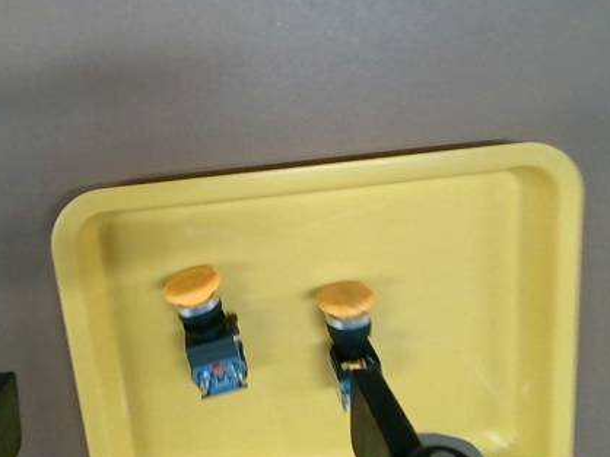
Estimate the camera's range to the yellow-capped button at [191, 288].
[A] 7.2 inches
[B] 3.6 inches
[C] 14.1 inches
C
How far in front of the end effector tip, along its axis, is the yellow tray at [463, 237]?
[A] 5.5 inches
[B] 8.6 inches
B
How far apart sideways are the gripper tips and the yellow tray at [463, 237], and in what direction?
[A] right: 7.0 inches
[B] left: 7.0 inches
A
